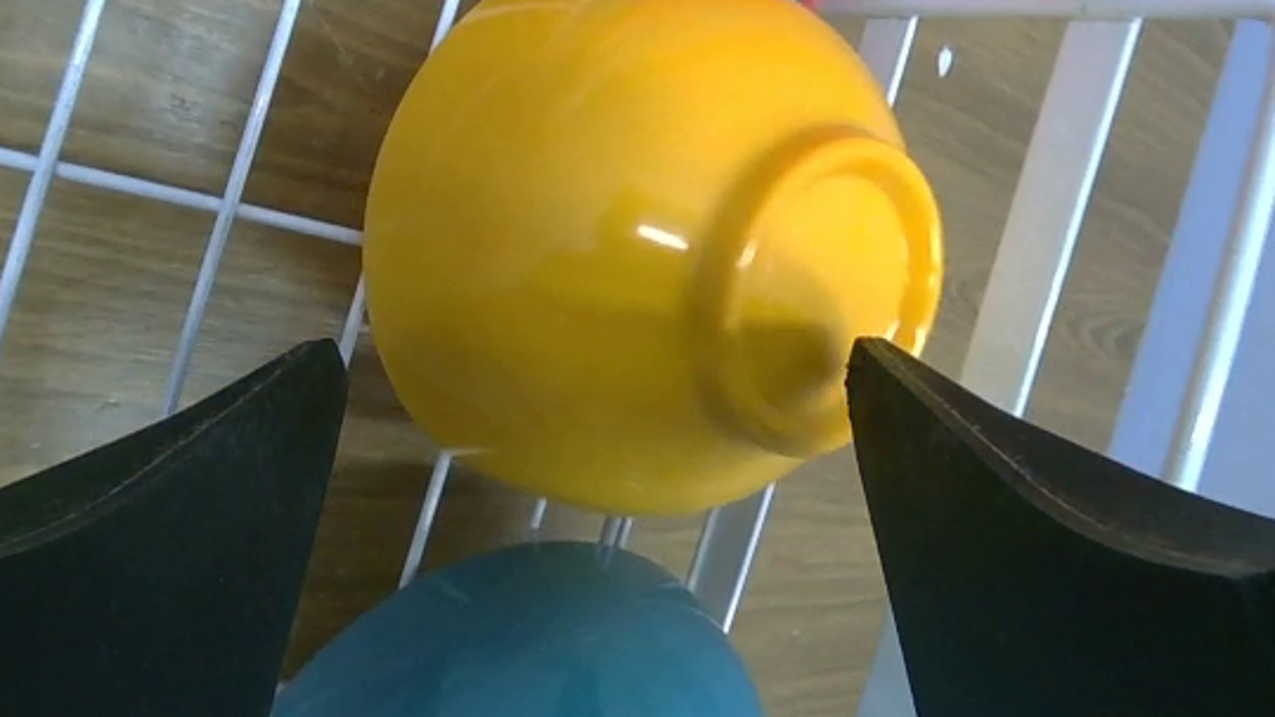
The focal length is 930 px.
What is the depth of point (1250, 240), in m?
0.149
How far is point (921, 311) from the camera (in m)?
0.163
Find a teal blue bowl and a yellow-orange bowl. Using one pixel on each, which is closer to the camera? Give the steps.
Teal blue bowl: at (516, 685), depth ≈ 15.8 cm
Yellow-orange bowl: at (623, 235), depth ≈ 13.5 cm
Depths: 13.5 < 15.8
Answer: yellow-orange bowl
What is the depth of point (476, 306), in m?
0.143
